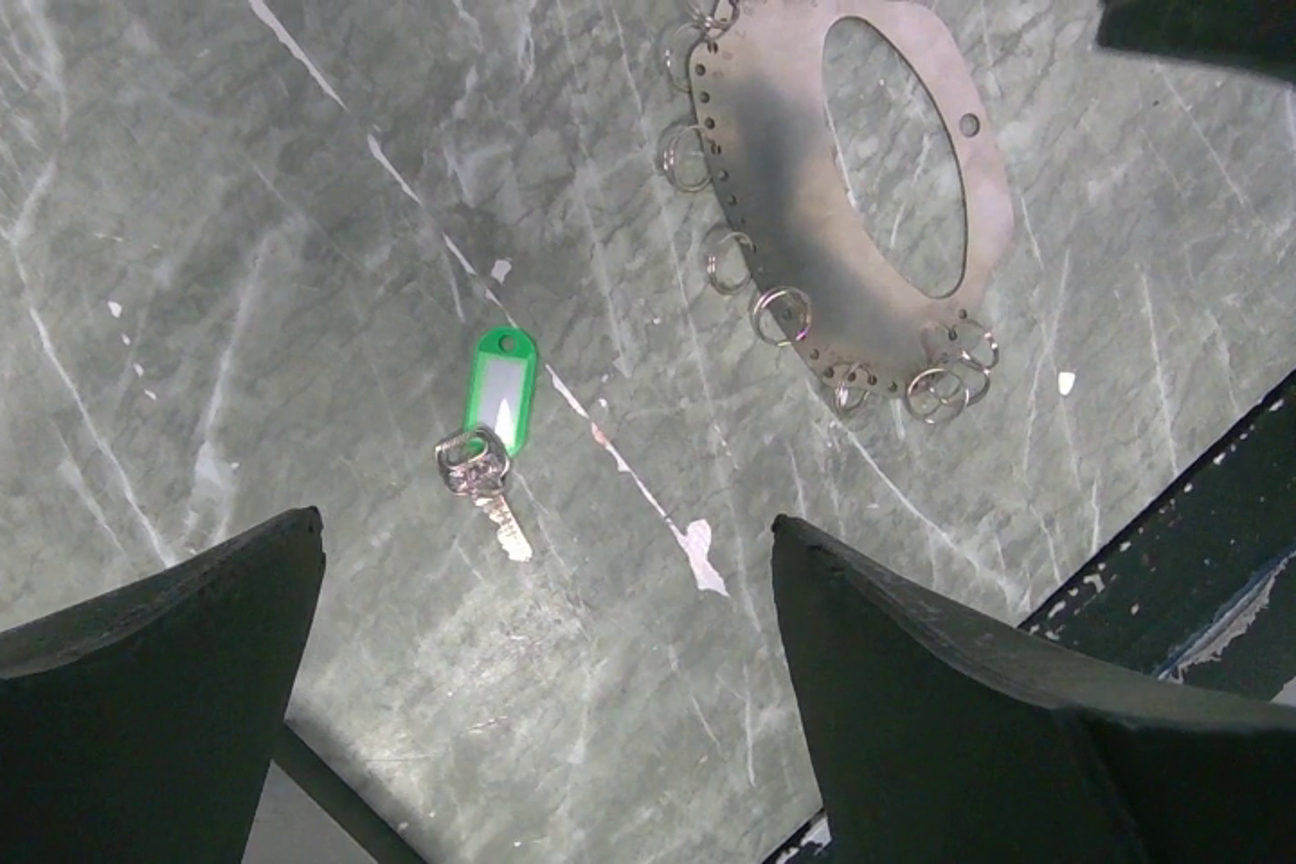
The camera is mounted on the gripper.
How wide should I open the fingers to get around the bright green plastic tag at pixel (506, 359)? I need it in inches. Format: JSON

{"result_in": 0.9}

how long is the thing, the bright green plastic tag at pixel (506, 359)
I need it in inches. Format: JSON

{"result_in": 1.4}

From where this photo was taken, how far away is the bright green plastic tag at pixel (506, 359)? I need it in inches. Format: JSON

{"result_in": 10.9}

